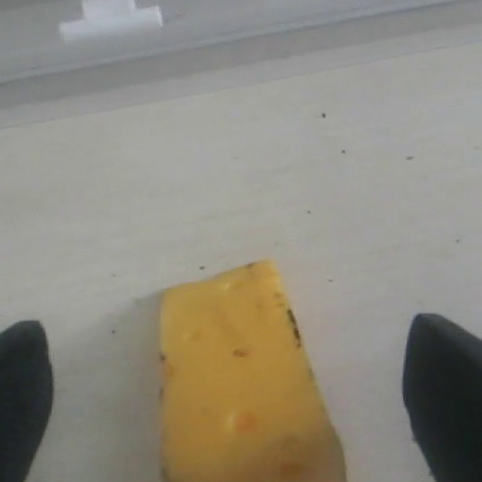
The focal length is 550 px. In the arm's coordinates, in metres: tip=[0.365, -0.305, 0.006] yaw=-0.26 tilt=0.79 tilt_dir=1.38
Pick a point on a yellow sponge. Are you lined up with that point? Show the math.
Yellow sponge: pixel (246, 419)
Spot straight below the gripper: (234, 394)
Offset right in the image ~ 0.003 m
Offset up in the image ~ -0.007 m
Image right, in the arm's axes = (cos(yaw), sin(yaw)) = (cos(-0.26), sin(-0.26)) = (0.966, -0.257)
Image up, in the arm's axes = (-sin(yaw), cos(yaw)) = (0.257, 0.966)
Move = offset right * image right + offset up * image up = 0.003 * (0.966, -0.257) + (-0.007) * (0.257, 0.966) = (0.001, -0.008) m
Target = tip + move = (0.365, -0.305) + (0.001, -0.008) = (0.366, -0.313) m
Distance to move = sqrt(0.001**2 + (-0.008)**2) = 0.008 m
Lined up (within 0.02 m)? 0.008 < 0.02, so yes
